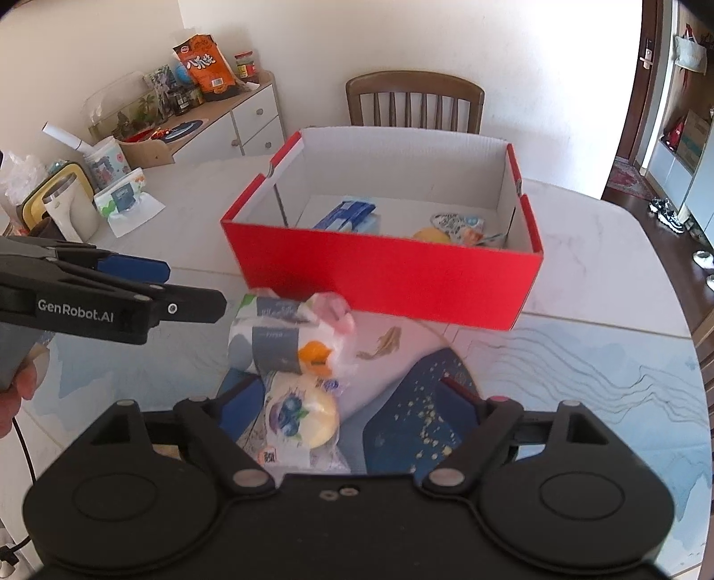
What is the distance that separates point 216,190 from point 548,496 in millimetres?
619

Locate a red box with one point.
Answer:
(384,281)

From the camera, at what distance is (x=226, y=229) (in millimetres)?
291

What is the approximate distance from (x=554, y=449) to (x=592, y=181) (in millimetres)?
1390

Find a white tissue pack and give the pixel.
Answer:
(281,339)

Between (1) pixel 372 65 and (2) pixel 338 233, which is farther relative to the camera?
(1) pixel 372 65

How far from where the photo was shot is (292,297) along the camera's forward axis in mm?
353

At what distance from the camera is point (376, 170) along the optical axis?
43.2 centimetres

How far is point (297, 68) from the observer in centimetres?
96.9

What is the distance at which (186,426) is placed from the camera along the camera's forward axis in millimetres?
73

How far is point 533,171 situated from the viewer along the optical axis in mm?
1055

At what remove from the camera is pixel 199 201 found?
528mm

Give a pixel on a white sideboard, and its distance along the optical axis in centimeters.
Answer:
(214, 130), 79.5 centimeters

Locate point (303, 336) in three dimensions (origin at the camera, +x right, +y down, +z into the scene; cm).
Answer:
(-3.9, 2.6, 27.7)

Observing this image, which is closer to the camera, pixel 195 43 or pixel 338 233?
pixel 338 233

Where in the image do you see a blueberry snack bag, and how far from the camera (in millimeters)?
[297,420], 235 millimeters

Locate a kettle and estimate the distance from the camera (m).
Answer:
[72,214], 0.456 m

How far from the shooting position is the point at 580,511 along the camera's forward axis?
4.0 cm

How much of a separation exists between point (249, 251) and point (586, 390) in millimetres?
359

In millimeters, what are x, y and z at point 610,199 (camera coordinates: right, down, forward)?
(1794, -726, 1686)

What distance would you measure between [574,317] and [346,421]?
27.1 centimetres

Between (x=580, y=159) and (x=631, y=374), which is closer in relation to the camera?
(x=631, y=374)
